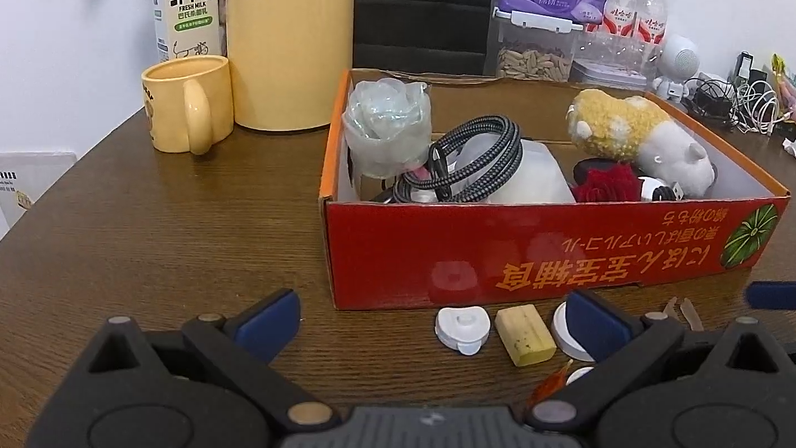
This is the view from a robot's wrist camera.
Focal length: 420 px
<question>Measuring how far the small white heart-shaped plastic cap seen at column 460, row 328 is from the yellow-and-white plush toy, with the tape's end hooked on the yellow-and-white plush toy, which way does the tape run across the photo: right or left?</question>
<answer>left</answer>
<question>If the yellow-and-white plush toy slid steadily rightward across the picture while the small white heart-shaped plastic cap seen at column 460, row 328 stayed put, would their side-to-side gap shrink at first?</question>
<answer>no</answer>
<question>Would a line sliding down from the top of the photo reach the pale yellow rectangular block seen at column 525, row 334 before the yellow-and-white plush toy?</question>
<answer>no</answer>
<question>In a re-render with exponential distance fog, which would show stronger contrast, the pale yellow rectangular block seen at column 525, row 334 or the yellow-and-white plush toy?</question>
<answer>the pale yellow rectangular block</answer>
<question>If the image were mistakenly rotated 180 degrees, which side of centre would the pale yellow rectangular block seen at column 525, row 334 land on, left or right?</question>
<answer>left</answer>
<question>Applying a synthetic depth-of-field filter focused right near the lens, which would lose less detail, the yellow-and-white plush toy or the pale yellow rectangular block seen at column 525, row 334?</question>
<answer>the pale yellow rectangular block</answer>
